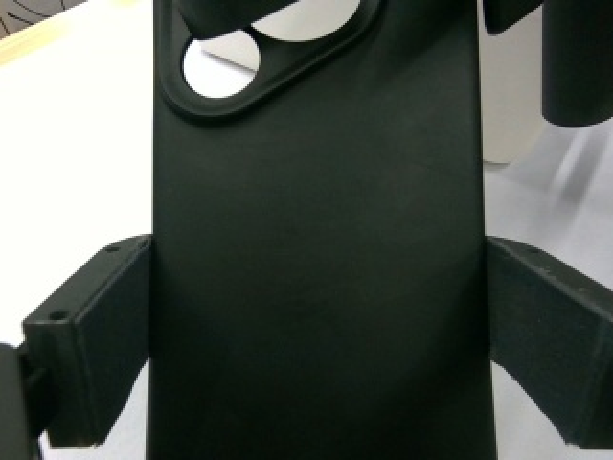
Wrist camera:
lens-to-spot at pixel 431,338 distance (inches) = 3
far object the spot at pixel 391,238 vs the spot at pixel 585,428 = spot at pixel 391,238
range the spot at pixel 431,338 to the spot at pixel 546,282 (inches) = 1
viewer distance to the spot at pixel 546,282 (inches) = 3
the spot at pixel 464,135 depth (from camera) (inches) = 4
the spot at pixel 585,428 distance from the spot at pixel 464,135 (inches) = 2
